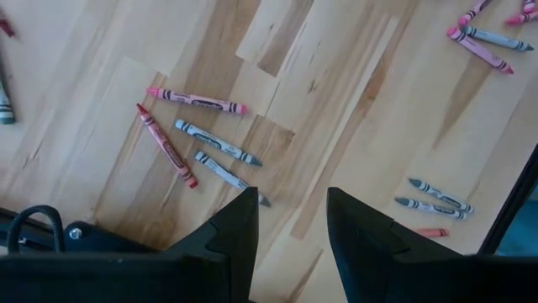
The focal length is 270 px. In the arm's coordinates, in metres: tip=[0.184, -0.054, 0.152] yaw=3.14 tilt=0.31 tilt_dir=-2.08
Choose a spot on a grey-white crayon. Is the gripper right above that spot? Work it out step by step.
Grey-white crayon: at (203, 158)
Spot straight below the gripper: (255, 160)
Gap right in the picture: about -0.051 m
Gap up in the picture: about 0.003 m
Picture right, in the arm's axes = (cos(yaw), sin(yaw)) = (cos(3.14), sin(3.14)) = (-1.000, 0.002)
Picture up, in the arm's axes = (-sin(yaw), cos(yaw)) = (-0.002, -1.000)
Move = gap right * picture right + gap up * picture up = -0.051 * (-1.000, 0.002) + 0.003 * (-0.002, -1.000) = (0.051, -0.003) m
New position = tip + move = (0.184, -0.054) + (0.051, -0.003) = (0.235, -0.057) m
Distance to move = sqrt(0.051^2 + (-0.003)^2) = 0.051 m
Lined up (within 0.02 m)? 0.051 >= 0.02, so no
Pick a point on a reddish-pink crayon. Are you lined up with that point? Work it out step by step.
Reddish-pink crayon: at (165, 93)
Spot straight below the gripper: (255, 160)
Gap right in the picture: about -0.082 m
Gap up in the picture: about 0.063 m
Picture right, in the arm's axes = (cos(yaw), sin(yaw)) = (cos(3.14), sin(3.14)) = (-1.000, 0.002)
Picture up, in the arm's axes = (-sin(yaw), cos(yaw)) = (-0.002, -1.000)
Move = gap right * picture right + gap up * picture up = -0.082 * (-1.000, 0.002) + 0.063 * (-0.002, -1.000) = (0.082, -0.063) m
New position = tip + move = (0.184, -0.054) + (0.082, -0.063) = (0.266, -0.117) m
Distance to move = sqrt(0.082^2 + (-0.063)^2) = 0.103 m
Lined up (within 0.02 m)? 0.103 >= 0.02, so no
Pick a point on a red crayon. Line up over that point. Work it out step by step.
Red crayon: at (160, 135)
Spot straight below the gripper: (255, 160)
Gap right in the picture: about -0.089 m
Gap up in the picture: about 0.025 m
Picture right, in the arm's axes = (cos(yaw), sin(yaw)) = (cos(3.14), sin(3.14)) = (-1.000, 0.002)
Picture up, in the arm's axes = (-sin(yaw), cos(yaw)) = (-0.002, -1.000)
Move = gap right * picture right + gap up * picture up = -0.089 * (-1.000, 0.002) + 0.025 * (-0.002, -1.000) = (0.089, -0.025) m
New position = tip + move = (0.184, -0.054) + (0.089, -0.025) = (0.273, -0.079) m
Distance to move = sqrt(0.089^2 + (-0.025)^2) = 0.092 m
Lined up before the move (within 0.02 m)? 0.092 >= 0.02, so no
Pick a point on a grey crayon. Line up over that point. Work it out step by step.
Grey crayon: at (183, 126)
Spot straight below the gripper: (255, 160)
Gap right in the picture: about -0.067 m
Gap up in the picture: about 0.034 m
Picture right, in the arm's axes = (cos(yaw), sin(yaw)) = (cos(3.14), sin(3.14)) = (-1.000, 0.002)
Picture up, in the arm's axes = (-sin(yaw), cos(yaw)) = (-0.002, -1.000)
Move = gap right * picture right + gap up * picture up = -0.067 * (-1.000, 0.002) + 0.034 * (-0.002, -1.000) = (0.067, -0.034) m
New position = tip + move = (0.184, -0.054) + (0.067, -0.034) = (0.251, -0.088) m
Distance to move = sqrt(0.067^2 + (-0.034)^2) = 0.075 m
Lined up before the move (within 0.02 m)? 0.075 >= 0.02, so no
